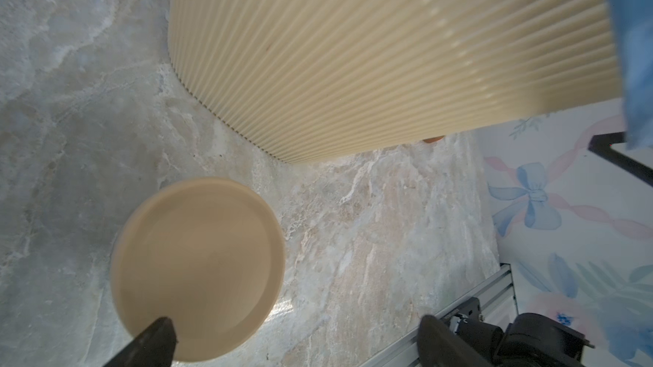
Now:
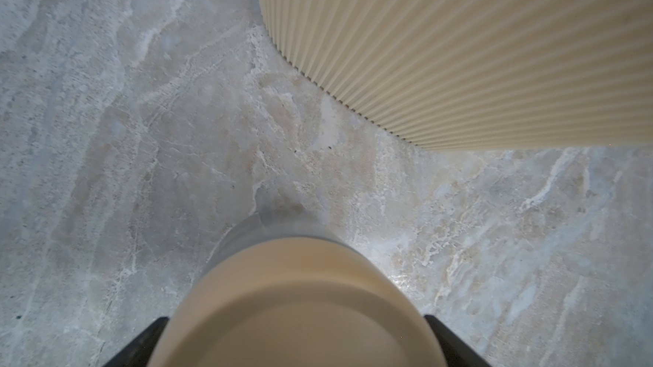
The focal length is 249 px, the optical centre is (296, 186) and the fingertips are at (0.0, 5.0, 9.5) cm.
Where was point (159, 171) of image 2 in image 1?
[65, 161]
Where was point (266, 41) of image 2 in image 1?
[173, 75]
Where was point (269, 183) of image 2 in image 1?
[172, 178]
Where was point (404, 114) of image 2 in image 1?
[268, 134]
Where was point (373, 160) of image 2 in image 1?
[251, 166]
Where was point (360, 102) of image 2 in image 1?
[241, 126]
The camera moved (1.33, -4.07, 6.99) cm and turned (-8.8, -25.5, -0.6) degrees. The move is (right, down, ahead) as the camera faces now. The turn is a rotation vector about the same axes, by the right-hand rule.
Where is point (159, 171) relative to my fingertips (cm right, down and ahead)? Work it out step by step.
In image 1: (65, 161)
Lens distortion: small
With the camera's turn undone = (65, 161) rotated by (8.8, 25.5, 0.6) degrees = (216, 130)
Disparity in x = 216 − 159 = 57 px
Pixels from centre = 216 − 296 = -80 px
Depth = (focal length × move right − pixels from centre × move ahead) ÷ disparity = (249 × 1.33 − (-80) × 6.99) ÷ 57 = (331.17 − (-559.2)) ÷ 57 = 890.37 ÷ 57 = 15.6 cm
Right of the camera = (x − centre x) × depth ÷ focal length = (159 − 296) × 15.6 ÷ 249 = -8.6 cm
Down from the camera = (y − centre y) × depth ÷ focal length = (171 − 186) × 15.6 ÷ 249 = -0.9 cm
Offset = (right, down, depth) − fingertips = (-8.6, -0.9, 15.6) − (0.0, 5.0, 9.5) = (-8.6, -5.9, 6.1) cm
If I closed now, would that point be between the fingertips? no
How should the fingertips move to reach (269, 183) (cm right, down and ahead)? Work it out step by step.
In image 1: (172, 178)
Lens distortion: small
With the camera's turn undone = (172, 178) rotated by (8.8, 25.5, 0.6) degrees = (291, 141)
Disparity in y = 141 − 183 = -42 px
Pixels from centre = 141 − 186 = -45 px
Depth = (focal length × move down − pixels from centre × move ahead) ÷ disparity = (249 × (-4.07) − (-45) × 6.99) ÷ (-42) = (-1013.43 − (-314.55)) ÷ (-42) = -698.88 ÷ (-42) = 16.6 cm
Right of the camera = (x − centre x) × depth ÷ focal length = (269 − 296) × 16.6 ÷ 249 = -1.8 cm
Down from the camera = (y − centre y) × depth ÷ focal length = (183 − 186) × 16.6 ÷ 249 = -0.2 cm
Offset = (right, down, depth) − fingertips = (-1.8, -0.2, 16.6) − (0.0, 5.0, 9.5) = (-1.8, -5.2, 7.1) cm
If I closed now, would that point be between the fingertips? no
